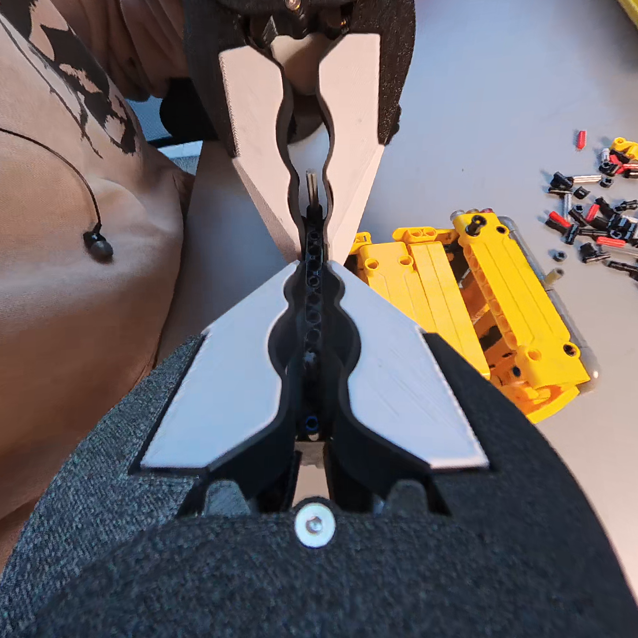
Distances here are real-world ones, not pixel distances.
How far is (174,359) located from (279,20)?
139 mm

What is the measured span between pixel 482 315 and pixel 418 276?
35mm

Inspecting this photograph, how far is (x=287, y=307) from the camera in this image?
0.105 meters

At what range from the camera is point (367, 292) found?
110mm

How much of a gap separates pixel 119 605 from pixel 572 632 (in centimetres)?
5.5

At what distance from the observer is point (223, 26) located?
0.133m

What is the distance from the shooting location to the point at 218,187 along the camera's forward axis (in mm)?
329

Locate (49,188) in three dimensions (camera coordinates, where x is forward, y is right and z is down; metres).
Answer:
(0.207, -0.161, -0.079)

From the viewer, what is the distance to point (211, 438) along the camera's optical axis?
70 millimetres

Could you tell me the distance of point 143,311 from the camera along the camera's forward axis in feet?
0.851

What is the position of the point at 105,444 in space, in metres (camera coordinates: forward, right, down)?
(0.068, -0.040, 0.023)

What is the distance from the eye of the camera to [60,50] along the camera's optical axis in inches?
9.29

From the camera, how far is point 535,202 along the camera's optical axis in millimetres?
271

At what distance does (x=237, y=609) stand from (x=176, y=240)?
0.278m

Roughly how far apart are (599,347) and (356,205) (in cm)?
19.6

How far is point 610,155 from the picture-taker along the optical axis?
26.9 centimetres

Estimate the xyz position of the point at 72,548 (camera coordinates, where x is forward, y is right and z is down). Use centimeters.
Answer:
(5.5, -3.6, 3.3)

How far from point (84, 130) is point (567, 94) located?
0.390m
